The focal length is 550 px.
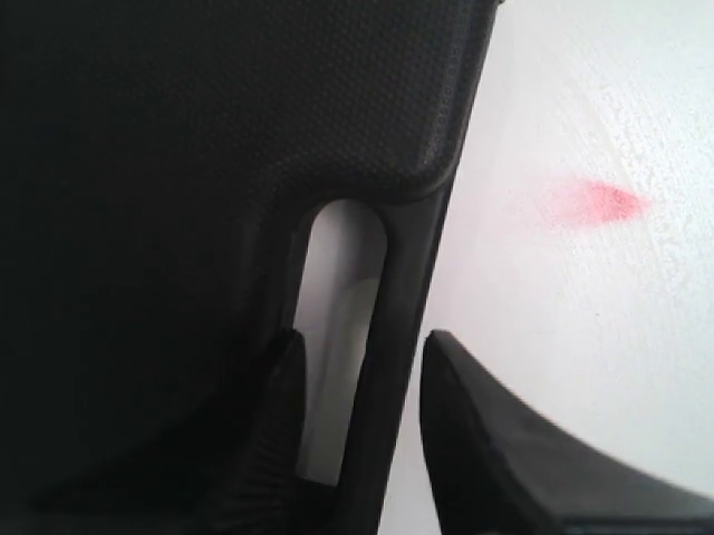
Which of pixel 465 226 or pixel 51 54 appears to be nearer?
pixel 51 54

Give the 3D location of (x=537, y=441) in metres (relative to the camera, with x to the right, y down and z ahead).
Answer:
(0.024, 0.026, 0.073)

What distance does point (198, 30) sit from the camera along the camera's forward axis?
126 millimetres

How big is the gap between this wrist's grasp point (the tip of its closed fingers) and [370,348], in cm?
2.7

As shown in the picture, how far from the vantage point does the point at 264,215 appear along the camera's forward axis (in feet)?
0.433

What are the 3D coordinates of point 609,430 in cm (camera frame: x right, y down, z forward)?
(8.4, 6.2, 18.4)

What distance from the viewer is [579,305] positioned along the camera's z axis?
7.08 inches

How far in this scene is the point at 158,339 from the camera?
0.136m

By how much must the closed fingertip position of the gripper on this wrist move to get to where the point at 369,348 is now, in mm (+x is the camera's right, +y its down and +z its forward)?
(2, -6, 26)

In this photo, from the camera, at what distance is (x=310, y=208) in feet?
0.457

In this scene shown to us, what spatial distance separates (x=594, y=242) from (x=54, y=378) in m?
0.160

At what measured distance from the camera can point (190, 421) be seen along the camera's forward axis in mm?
79

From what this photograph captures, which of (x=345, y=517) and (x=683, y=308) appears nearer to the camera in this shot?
(x=345, y=517)

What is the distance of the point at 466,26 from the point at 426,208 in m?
0.042

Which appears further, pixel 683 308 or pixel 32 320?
pixel 683 308

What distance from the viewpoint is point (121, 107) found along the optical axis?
0.130 metres

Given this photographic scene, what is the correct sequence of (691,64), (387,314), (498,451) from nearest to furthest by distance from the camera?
(498,451)
(387,314)
(691,64)

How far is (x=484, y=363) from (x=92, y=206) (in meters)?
0.128

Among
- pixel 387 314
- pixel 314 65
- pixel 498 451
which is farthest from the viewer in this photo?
pixel 387 314

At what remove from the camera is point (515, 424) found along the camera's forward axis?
0.258ft

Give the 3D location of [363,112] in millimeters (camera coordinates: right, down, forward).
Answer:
(2, -30, 124)

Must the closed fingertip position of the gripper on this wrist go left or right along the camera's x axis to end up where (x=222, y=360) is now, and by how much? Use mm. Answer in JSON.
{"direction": "left", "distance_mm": 34}

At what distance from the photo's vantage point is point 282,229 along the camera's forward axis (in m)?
0.136

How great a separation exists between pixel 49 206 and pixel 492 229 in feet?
0.416

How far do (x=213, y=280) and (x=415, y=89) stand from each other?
65 mm

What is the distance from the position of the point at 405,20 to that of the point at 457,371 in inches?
2.99

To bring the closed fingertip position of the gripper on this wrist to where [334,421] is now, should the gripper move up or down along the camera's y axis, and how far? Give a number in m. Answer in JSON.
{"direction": "down", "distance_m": 0.027}
